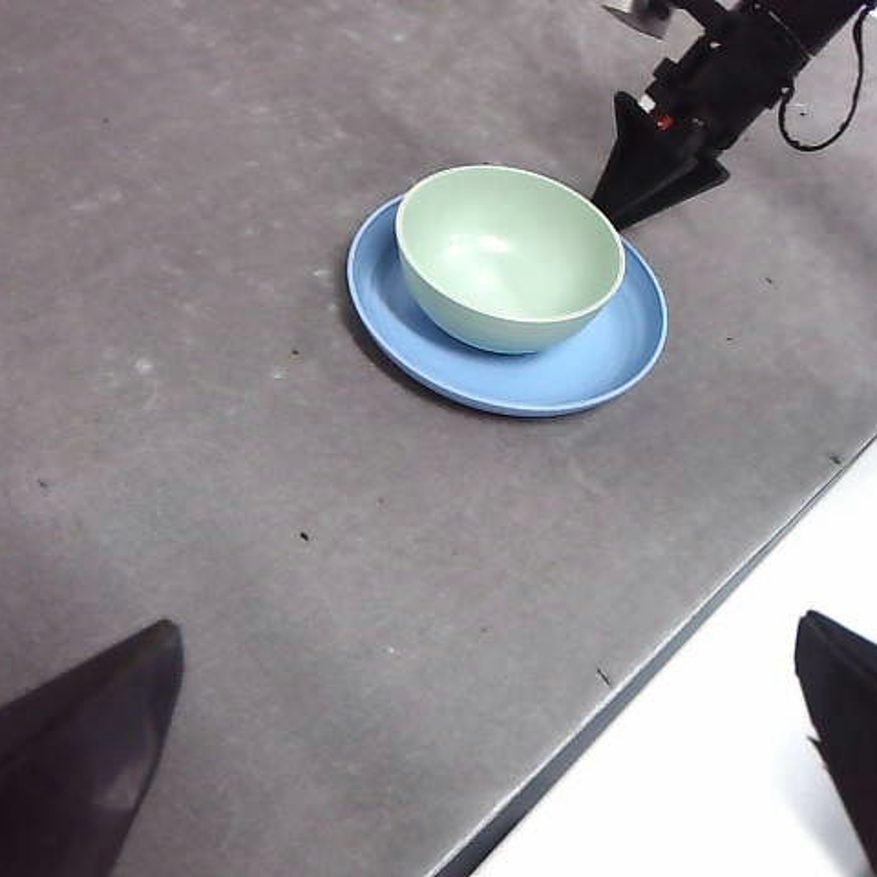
Do you know how far the fingertips are from the blue plate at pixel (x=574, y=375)? Roughly is fine. 15 inches.
Do you know how far the fingertips are from the green bowl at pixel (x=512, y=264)? Roughly is fine. 17 inches.
